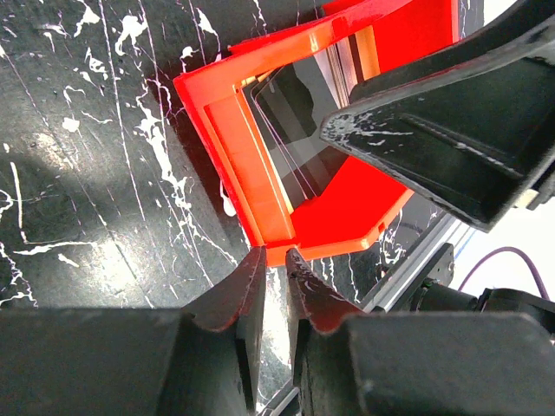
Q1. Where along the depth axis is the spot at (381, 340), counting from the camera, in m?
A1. 0.032 m

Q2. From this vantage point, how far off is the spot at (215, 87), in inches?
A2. 5.9 in

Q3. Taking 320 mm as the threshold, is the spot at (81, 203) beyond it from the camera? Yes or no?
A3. no

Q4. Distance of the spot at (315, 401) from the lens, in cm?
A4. 6.3 cm

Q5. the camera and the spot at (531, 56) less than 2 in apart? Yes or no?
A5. no

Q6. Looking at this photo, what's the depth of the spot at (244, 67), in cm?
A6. 14.6 cm

